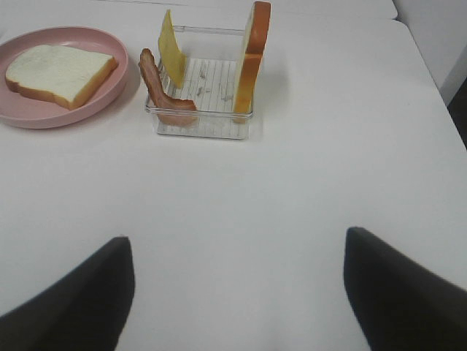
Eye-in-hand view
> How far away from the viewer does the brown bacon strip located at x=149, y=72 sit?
441 millimeters.
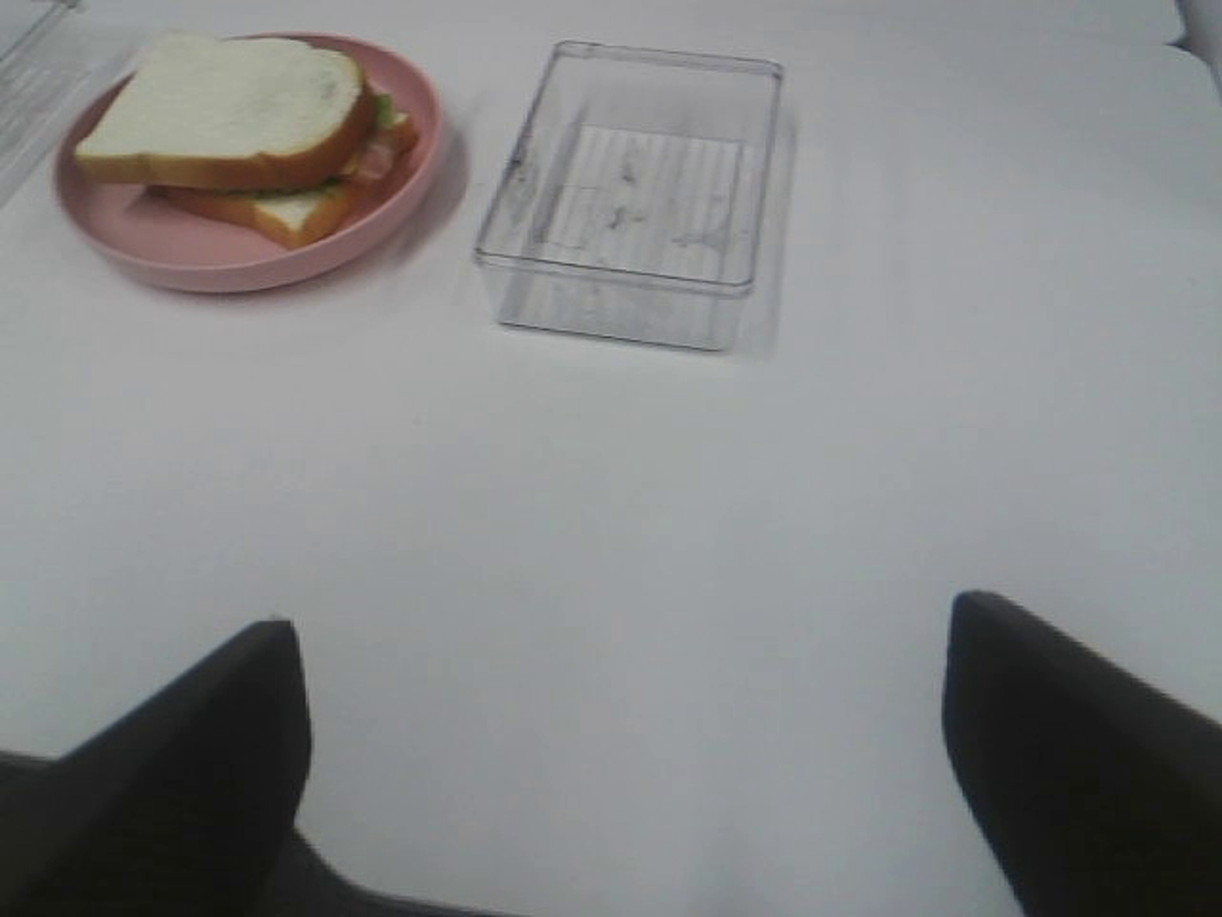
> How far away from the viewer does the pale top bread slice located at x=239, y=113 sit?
493 millimeters.
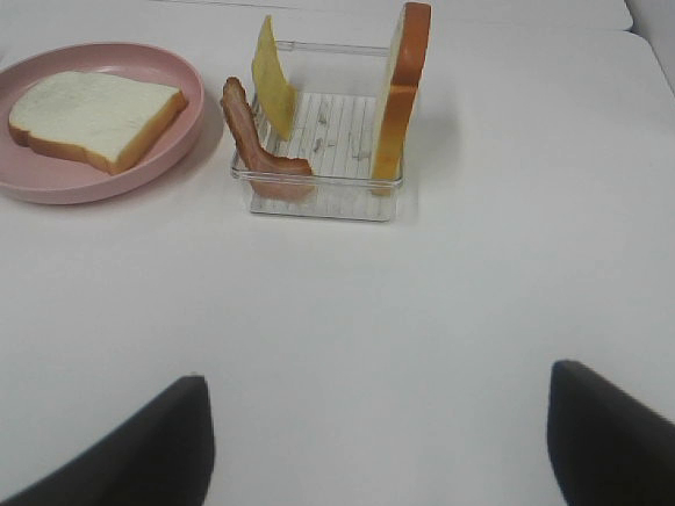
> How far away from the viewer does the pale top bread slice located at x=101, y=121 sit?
503 millimeters.
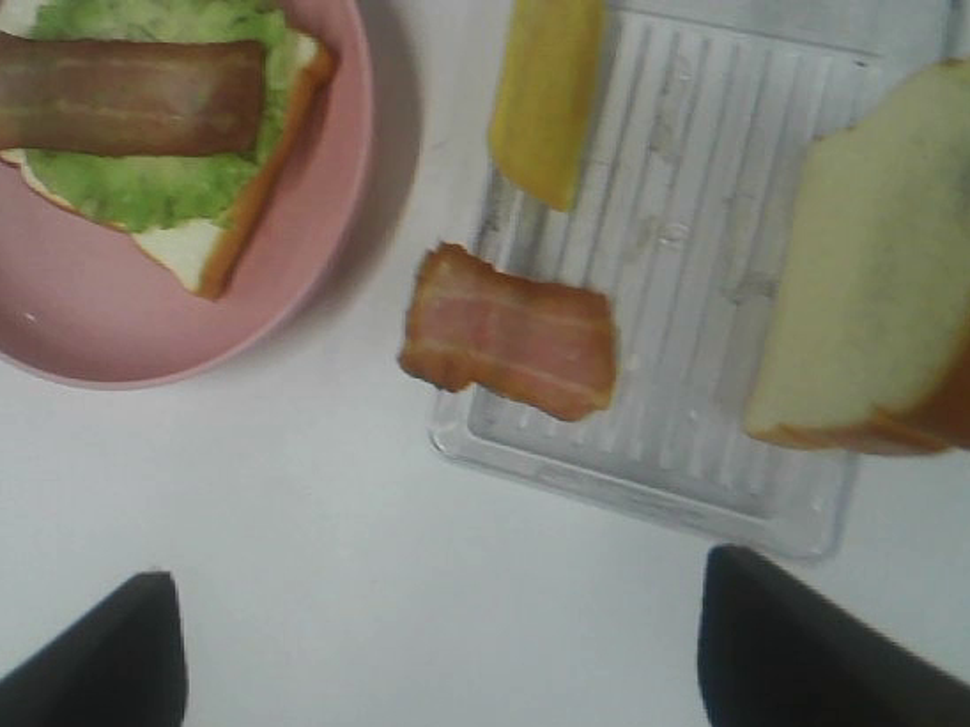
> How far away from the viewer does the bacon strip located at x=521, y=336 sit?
321 millimeters.
